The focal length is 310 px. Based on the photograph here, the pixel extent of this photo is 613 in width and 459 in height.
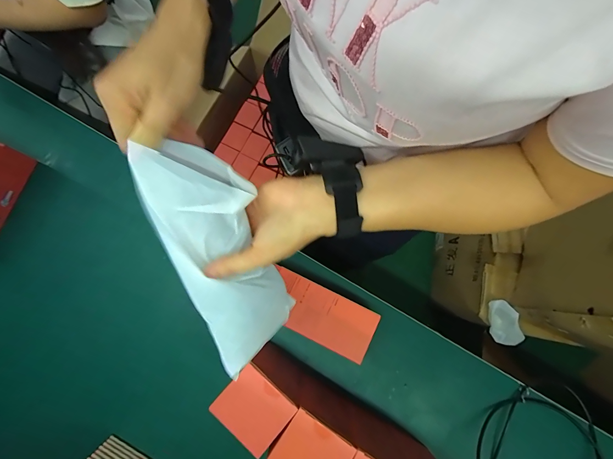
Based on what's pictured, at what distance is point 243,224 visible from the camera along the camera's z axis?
29.8cm

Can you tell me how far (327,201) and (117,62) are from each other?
0.202 m

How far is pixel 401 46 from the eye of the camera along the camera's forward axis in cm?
17.4

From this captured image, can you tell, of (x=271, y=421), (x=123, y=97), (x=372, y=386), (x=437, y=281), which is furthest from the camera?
(x=437, y=281)

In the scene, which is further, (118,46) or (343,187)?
(118,46)

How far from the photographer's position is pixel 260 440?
36.8 cm

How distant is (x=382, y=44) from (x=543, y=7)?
76 mm

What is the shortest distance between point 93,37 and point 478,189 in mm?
961

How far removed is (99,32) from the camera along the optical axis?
0.776 metres

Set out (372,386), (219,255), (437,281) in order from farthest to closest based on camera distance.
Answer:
1. (437,281)
2. (372,386)
3. (219,255)

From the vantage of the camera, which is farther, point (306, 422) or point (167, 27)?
point (306, 422)

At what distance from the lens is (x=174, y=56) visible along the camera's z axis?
0.247 metres

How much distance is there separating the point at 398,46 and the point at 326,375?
1.699 feet

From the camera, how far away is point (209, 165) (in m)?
0.303

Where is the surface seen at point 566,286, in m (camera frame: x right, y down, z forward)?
(0.650, 0.142, 0.776)

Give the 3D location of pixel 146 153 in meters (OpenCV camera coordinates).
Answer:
(-0.132, -0.063, 0.256)

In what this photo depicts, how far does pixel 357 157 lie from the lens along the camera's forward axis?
1.081 ft

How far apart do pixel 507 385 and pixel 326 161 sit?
21.81 inches

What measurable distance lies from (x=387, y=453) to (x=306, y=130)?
457 mm

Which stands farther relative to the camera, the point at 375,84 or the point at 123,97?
the point at 123,97

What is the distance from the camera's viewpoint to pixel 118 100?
0.244 meters

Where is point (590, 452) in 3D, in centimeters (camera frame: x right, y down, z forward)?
(47.7, 37.4, 52.1)

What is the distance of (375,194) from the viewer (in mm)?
276
